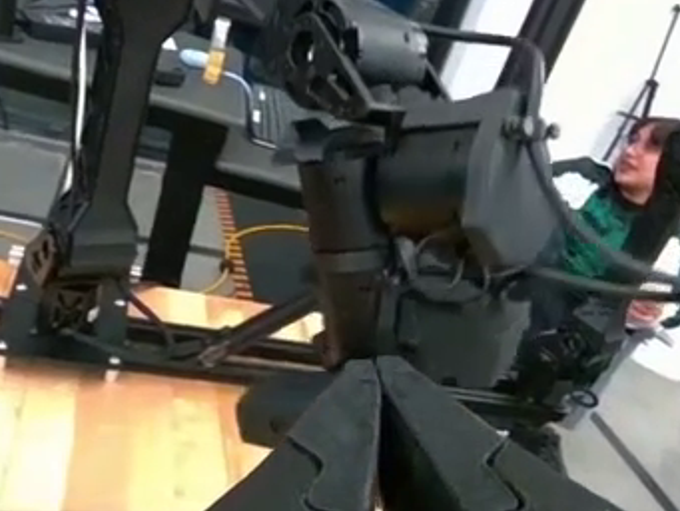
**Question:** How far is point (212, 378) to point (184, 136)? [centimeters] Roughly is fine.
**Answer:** about 53 centimeters

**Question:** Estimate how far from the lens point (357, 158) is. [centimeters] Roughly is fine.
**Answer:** about 34 centimeters

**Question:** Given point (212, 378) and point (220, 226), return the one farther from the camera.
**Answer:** point (220, 226)

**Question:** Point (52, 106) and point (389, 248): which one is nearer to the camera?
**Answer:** point (389, 248)

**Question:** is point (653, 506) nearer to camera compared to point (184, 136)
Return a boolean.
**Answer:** false

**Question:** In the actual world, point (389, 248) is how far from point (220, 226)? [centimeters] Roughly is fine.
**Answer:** about 241 centimeters

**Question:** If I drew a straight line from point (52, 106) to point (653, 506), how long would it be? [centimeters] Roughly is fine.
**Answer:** about 202 centimeters

